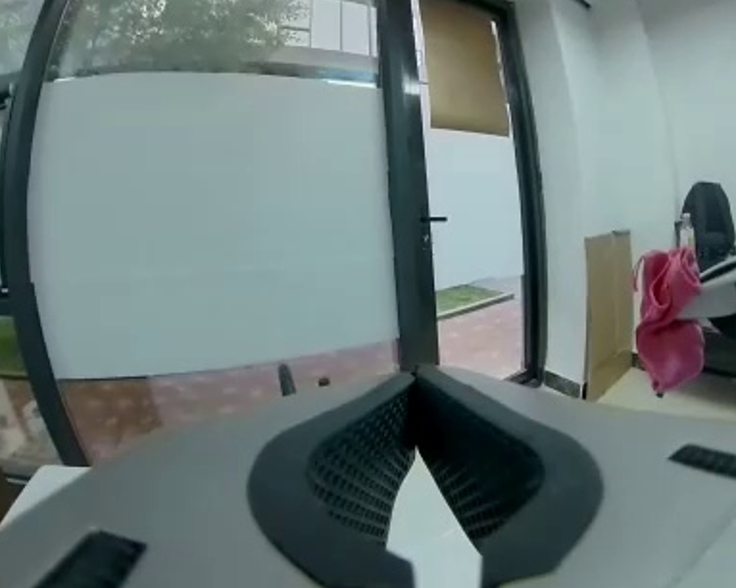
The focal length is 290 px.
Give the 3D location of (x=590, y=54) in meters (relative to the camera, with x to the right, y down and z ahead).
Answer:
(1.448, -1.523, 1.133)

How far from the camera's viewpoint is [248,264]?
110.1cm

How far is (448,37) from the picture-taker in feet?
3.751

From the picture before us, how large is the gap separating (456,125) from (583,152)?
736mm

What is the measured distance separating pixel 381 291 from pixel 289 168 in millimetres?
654

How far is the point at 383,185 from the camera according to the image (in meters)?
1.211

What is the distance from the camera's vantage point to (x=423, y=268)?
1286 millimetres

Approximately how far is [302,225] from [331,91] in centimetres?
60.7

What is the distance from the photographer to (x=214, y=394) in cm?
115.9

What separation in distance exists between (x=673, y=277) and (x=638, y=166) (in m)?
1.893

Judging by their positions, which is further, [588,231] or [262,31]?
[588,231]

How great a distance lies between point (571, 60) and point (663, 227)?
3.895 ft

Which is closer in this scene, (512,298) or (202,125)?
(202,125)

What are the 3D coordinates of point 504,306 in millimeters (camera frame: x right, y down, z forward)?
(766, 91, 1543)

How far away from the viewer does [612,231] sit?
1.323 m

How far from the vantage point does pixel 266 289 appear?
1.140 metres

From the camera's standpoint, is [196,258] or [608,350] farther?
[608,350]

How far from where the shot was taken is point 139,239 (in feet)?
3.126

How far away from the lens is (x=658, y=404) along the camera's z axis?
109.7 cm

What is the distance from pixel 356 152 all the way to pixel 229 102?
1.859 feet

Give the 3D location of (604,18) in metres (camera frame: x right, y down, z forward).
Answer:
(1.646, -1.889, 1.028)
